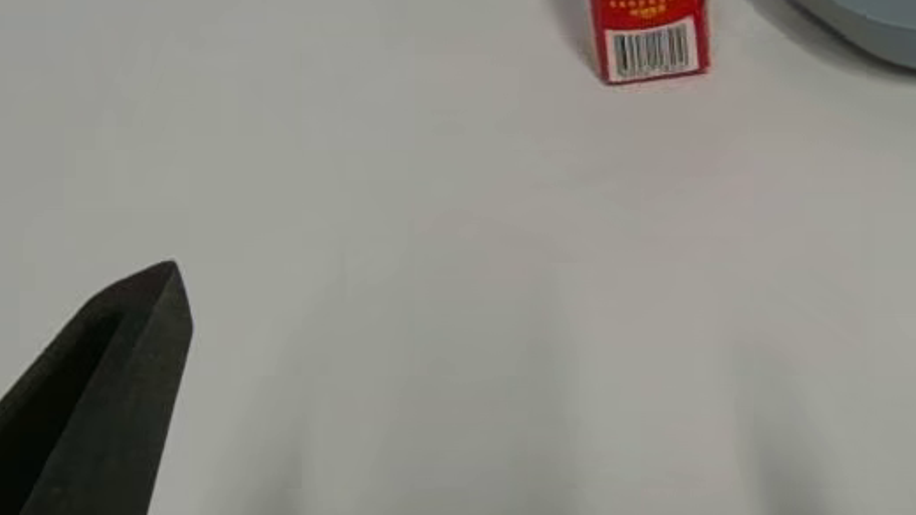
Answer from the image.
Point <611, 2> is 29 mm above the work surface.
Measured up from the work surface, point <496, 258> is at 0 mm.
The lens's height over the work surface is 183 mm.
